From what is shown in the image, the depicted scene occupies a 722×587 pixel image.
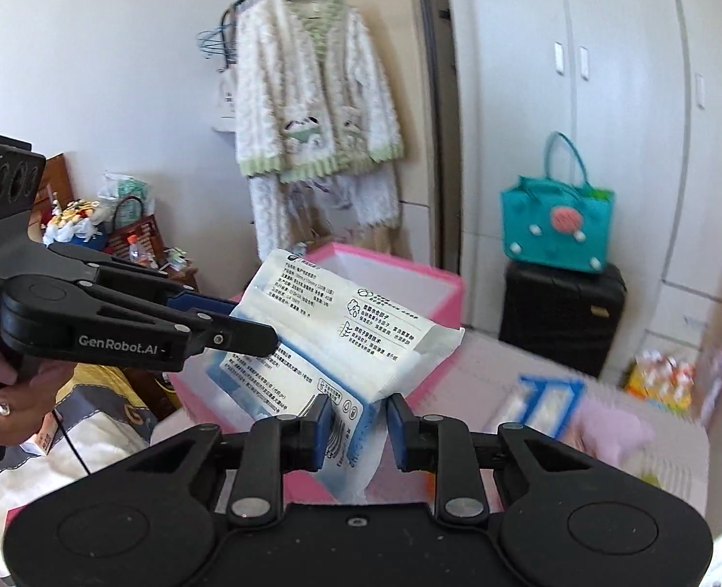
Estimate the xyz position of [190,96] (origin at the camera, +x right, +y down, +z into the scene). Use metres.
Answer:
(-0.716, -0.852, 1.255)

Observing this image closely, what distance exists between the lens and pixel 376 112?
110.9 cm

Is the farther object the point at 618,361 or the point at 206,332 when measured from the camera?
the point at 618,361

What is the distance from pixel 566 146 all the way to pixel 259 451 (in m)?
1.095

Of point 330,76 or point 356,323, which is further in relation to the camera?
point 330,76

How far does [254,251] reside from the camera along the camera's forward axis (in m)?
1.739

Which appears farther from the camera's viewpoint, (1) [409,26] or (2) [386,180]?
(2) [386,180]

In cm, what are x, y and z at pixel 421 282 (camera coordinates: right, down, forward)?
(7.4, -1.4, 43.8)

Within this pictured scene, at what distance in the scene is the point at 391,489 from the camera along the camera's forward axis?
0.979 feet

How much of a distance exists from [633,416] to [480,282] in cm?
99.2

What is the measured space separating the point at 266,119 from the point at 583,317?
101.4 centimetres

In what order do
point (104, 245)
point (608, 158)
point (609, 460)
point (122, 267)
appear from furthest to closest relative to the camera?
point (104, 245) → point (608, 158) → point (609, 460) → point (122, 267)

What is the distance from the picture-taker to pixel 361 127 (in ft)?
3.731

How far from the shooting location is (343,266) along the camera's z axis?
51.5 cm

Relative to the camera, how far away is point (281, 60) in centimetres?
87.5

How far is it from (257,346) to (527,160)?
1.044 meters

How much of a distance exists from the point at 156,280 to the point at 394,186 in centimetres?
126.0

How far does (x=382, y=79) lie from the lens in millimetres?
1074

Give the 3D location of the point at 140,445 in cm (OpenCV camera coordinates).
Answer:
(-53.6, 35.8, 70.3)

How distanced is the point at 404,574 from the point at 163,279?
0.706 ft

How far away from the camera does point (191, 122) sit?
1.304 meters

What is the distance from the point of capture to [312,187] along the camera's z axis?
61.92 inches

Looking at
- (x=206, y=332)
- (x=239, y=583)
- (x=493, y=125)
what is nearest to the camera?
(x=239, y=583)
